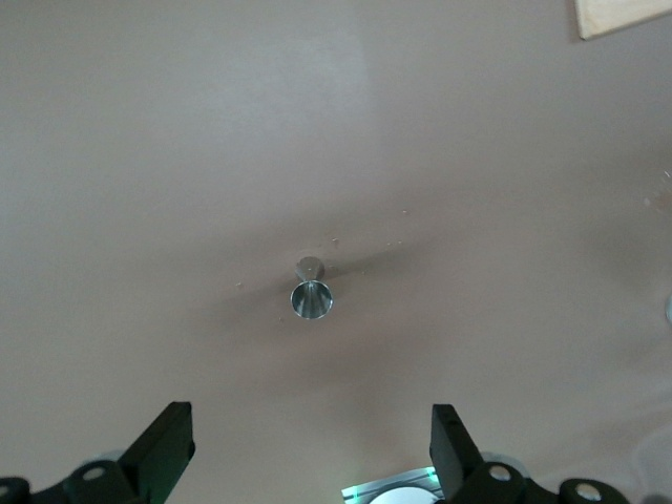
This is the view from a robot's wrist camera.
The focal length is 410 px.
sideways offset of the jigger at pixel column 313, row 294 from fingertips	Left by 2.1 cm
forward distance from the fingertips along the gripper's pointing direction to the jigger at pixel column 313, row 294	31.1 cm
